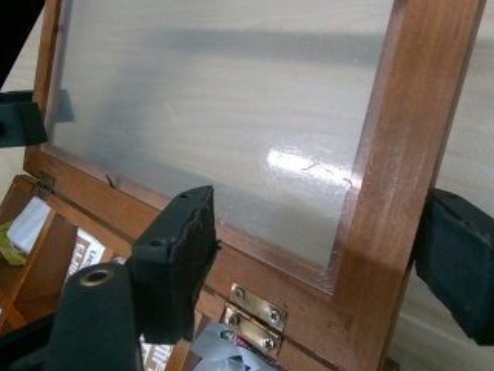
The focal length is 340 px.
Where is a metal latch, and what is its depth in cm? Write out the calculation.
Location: (255, 319)
Endpoints: (245, 337), (265, 301)
Size in the image = sqrt((265 - 245)^2 + (337 - 301)^2) = 41 px
Real size ≈ 1.4 cm
Distance from the camera = focal length * real size / size in the image = 340 * 1.4 / 41 = 11.6 cm
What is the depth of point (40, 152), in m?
0.221
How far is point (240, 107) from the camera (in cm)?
21.9
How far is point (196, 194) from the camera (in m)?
0.093
